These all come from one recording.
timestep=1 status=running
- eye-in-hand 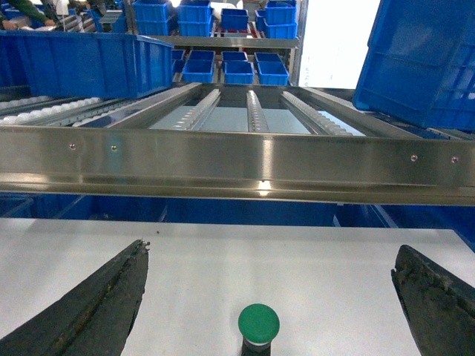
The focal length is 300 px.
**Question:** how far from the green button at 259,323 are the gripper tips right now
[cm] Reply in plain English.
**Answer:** Distance from the fingertips to the green button at 259,323: 19.7 cm.

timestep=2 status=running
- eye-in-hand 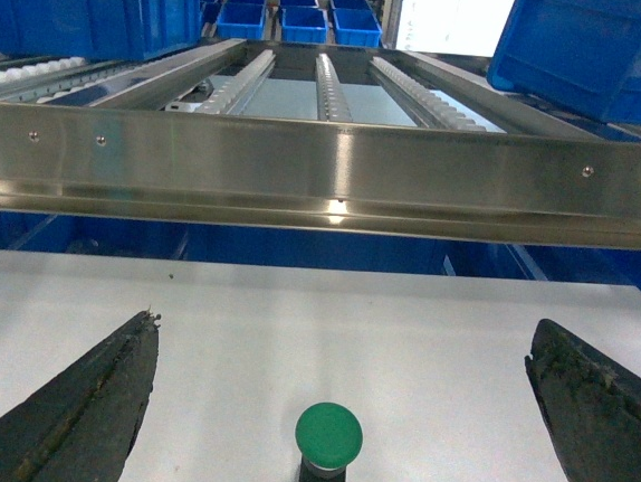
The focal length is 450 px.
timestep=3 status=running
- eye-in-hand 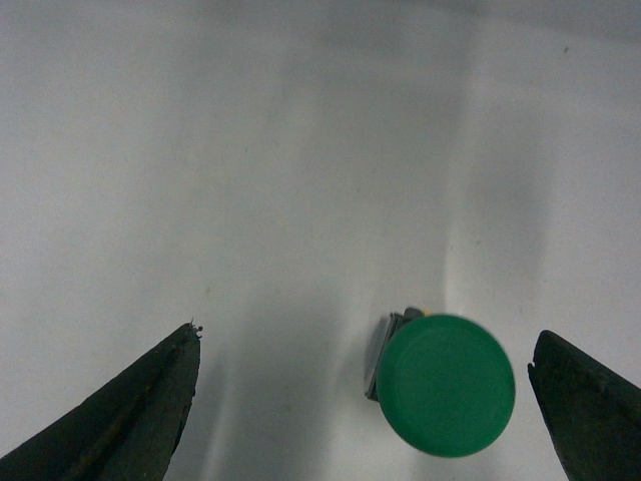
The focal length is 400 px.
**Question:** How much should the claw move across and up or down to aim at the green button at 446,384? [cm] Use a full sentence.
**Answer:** For the TCP to aim directly at the green button at 446,384, the required in-plane correction is 2.3 cm to the right and 1.5 cm down.

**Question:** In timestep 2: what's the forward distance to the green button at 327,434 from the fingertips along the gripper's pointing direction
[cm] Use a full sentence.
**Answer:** The along-axis distance from the fingertips to the green button at 327,434 works out to 8.1 cm.

